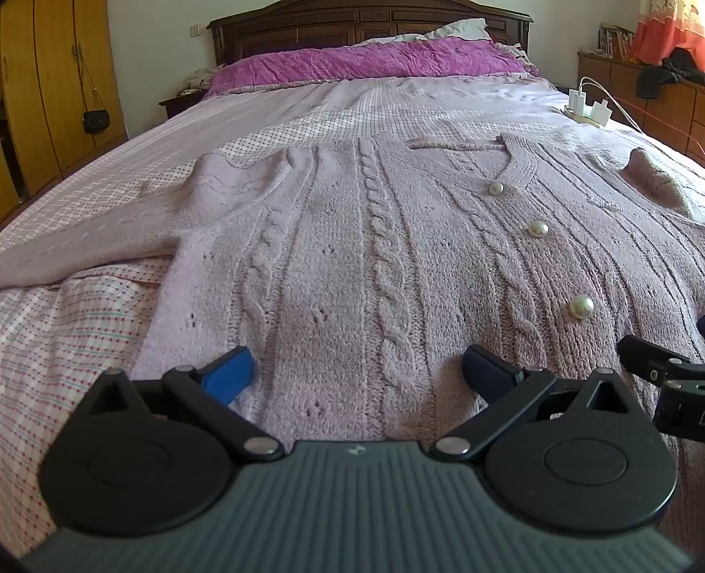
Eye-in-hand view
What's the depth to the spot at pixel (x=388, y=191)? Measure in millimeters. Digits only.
267
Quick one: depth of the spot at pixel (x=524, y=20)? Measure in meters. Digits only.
1.54
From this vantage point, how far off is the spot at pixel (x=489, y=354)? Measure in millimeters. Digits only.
122
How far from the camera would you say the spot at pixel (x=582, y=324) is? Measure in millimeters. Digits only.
143
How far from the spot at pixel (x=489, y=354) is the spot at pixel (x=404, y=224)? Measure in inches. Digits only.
5
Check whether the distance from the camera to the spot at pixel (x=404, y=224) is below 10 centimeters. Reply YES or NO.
NO
